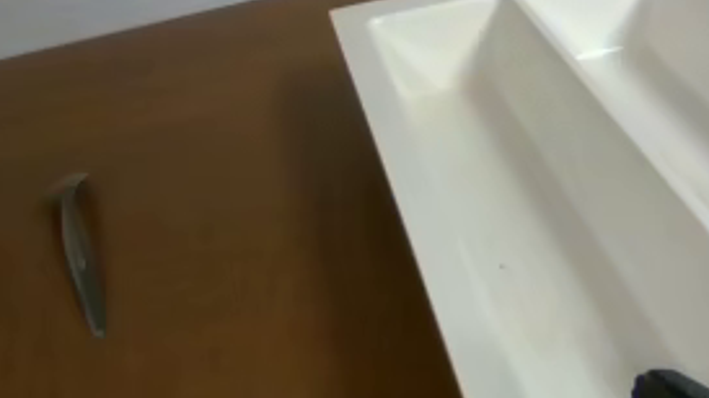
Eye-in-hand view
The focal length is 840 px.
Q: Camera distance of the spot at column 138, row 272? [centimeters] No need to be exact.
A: Maybe 38 centimeters.
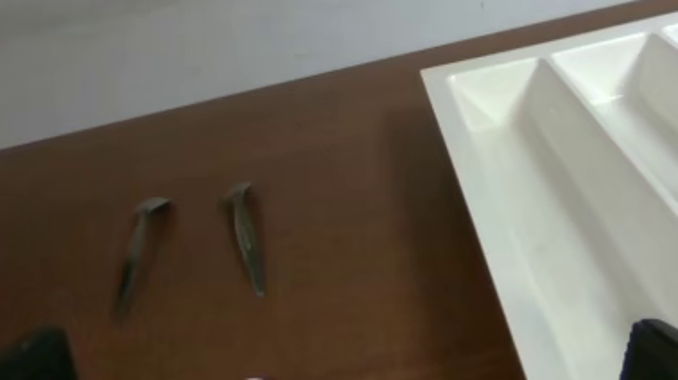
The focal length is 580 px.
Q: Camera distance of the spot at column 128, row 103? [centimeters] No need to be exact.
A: Maybe 63 centimeters.
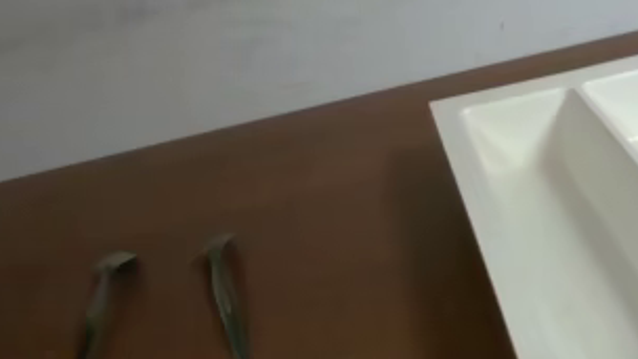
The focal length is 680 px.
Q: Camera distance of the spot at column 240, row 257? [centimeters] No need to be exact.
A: Maybe 45 centimeters.
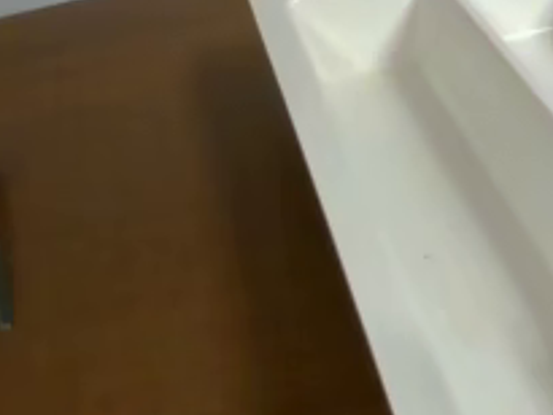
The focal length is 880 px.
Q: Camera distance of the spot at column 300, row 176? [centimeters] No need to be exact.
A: Maybe 40 centimeters.
